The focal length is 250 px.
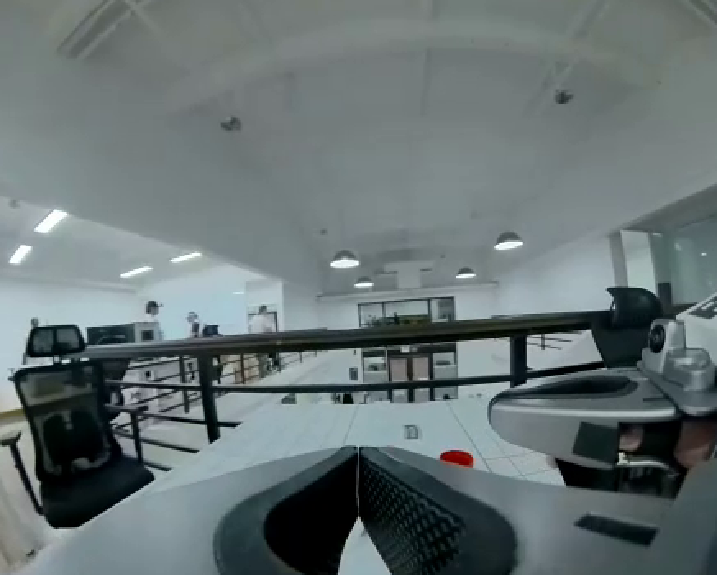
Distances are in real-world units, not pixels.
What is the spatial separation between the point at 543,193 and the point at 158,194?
6257 millimetres

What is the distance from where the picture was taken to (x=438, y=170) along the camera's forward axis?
4059mm

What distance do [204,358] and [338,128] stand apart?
3.262 metres

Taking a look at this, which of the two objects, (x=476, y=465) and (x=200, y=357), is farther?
(x=200, y=357)

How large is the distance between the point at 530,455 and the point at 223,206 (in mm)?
4061

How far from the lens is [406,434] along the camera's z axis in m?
0.544

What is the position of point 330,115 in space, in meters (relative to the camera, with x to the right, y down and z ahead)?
(-0.343, -2.185, 2.901)

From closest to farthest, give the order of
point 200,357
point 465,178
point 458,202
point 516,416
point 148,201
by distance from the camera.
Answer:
point 516,416
point 200,357
point 148,201
point 465,178
point 458,202

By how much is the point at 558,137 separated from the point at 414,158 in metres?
2.272

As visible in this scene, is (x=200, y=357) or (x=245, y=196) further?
(x=245, y=196)

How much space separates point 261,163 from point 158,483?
4.070 metres

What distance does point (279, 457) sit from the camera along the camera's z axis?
0.456 meters

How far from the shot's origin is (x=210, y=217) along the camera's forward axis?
3.156 metres

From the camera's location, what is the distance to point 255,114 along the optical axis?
265.9cm

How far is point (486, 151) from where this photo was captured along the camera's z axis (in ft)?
11.692

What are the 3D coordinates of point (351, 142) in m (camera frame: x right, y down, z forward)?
(-0.091, -2.090, 3.391)

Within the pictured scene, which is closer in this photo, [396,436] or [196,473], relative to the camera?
[196,473]

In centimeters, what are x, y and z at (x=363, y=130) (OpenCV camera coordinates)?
(6.8, -216.1, 321.0)

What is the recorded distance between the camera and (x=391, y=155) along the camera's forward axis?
370.2 centimetres

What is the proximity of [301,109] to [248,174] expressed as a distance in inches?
58.53

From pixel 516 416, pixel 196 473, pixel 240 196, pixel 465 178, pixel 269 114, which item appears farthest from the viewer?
pixel 465 178

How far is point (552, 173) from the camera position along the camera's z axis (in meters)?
3.789

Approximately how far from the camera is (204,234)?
3.073 m
